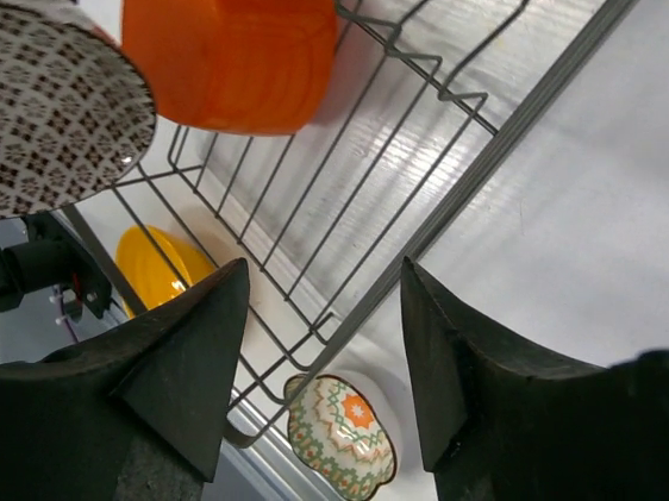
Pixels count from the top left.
Quick question: the patterned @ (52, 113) or the rack @ (325, 206), which is farther from the gripper's fingertips?
The rack.

Which one, the yellow bowl @ (154, 280) or the orange bowl @ (230, 42), is farther from the gripper's fingertips?
The yellow bowl.

